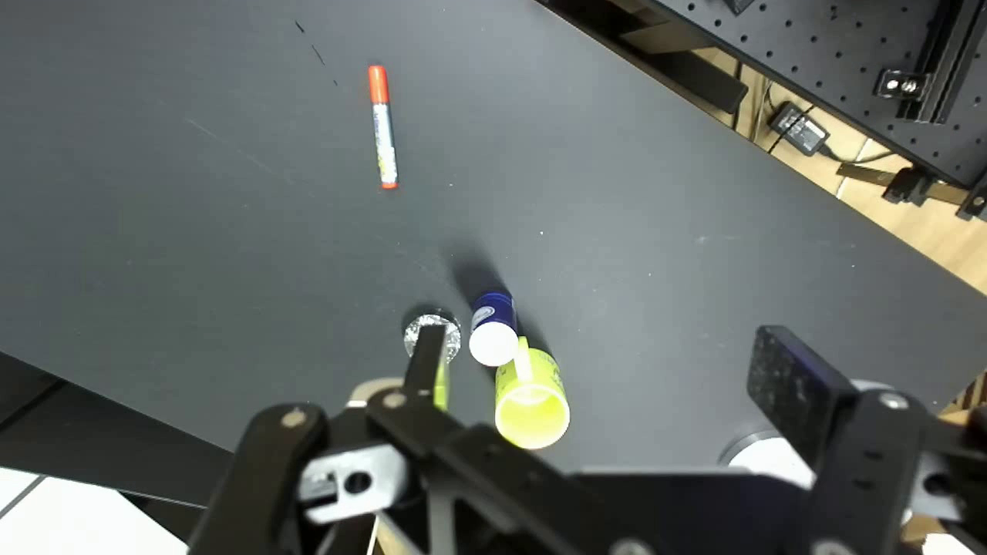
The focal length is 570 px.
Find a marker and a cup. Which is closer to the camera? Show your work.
Marker: pixel (375, 72), depth ≈ 60.6 cm
Cup: pixel (529, 394), depth ≈ 69.8 cm
Comparison: 60.6 < 69.8
Answer: marker
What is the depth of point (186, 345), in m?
0.73
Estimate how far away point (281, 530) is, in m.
0.08
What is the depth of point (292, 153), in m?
0.65
